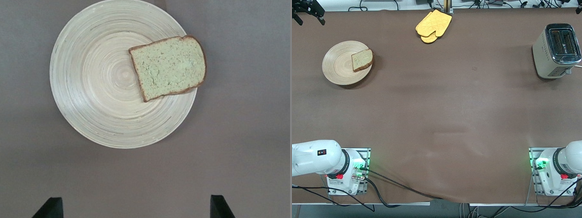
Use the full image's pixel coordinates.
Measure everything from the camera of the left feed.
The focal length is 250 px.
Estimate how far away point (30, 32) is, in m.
0.521
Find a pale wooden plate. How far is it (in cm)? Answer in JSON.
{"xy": [100, 77], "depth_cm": 53.3}
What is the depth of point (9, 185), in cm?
57.8
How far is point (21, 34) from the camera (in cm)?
52.1
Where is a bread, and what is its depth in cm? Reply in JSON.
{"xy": [168, 67], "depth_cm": 49.6}
